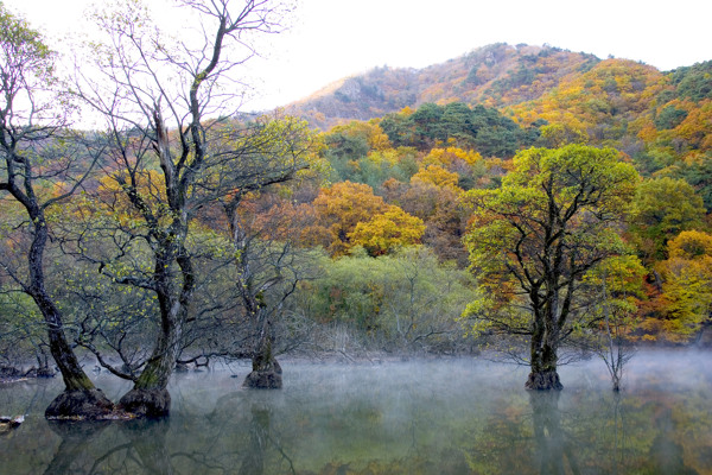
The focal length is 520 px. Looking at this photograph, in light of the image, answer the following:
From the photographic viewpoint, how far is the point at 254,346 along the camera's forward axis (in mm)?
16047

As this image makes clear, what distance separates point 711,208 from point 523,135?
2128cm

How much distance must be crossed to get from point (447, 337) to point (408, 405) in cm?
1443

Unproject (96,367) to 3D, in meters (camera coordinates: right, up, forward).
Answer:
(-10.90, -5.46, 22.00)

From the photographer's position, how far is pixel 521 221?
607 inches

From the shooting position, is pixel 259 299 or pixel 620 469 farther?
pixel 259 299

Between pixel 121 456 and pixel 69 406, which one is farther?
pixel 69 406

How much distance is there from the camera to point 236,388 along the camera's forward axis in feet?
55.0

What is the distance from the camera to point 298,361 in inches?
1001

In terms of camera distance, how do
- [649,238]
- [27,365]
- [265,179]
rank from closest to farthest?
[265,179]
[27,365]
[649,238]

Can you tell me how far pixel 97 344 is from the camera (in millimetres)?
21234

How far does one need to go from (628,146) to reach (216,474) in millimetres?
47961

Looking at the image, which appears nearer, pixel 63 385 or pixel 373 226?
pixel 63 385

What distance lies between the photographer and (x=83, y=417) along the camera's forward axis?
10.5m

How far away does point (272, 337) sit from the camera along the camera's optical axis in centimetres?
1655

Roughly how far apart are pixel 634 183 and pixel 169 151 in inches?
472

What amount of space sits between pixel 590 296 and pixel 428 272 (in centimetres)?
1306

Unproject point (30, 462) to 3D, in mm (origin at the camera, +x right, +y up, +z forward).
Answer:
(-4681, -3231, 7520)

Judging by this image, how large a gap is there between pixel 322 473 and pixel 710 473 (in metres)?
5.28

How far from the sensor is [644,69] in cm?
6425

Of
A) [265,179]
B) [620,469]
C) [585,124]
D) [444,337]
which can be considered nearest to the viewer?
[620,469]

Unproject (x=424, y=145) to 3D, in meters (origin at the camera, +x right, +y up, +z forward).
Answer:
(7.58, 10.21, 58.09)

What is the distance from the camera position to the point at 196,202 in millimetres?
11102
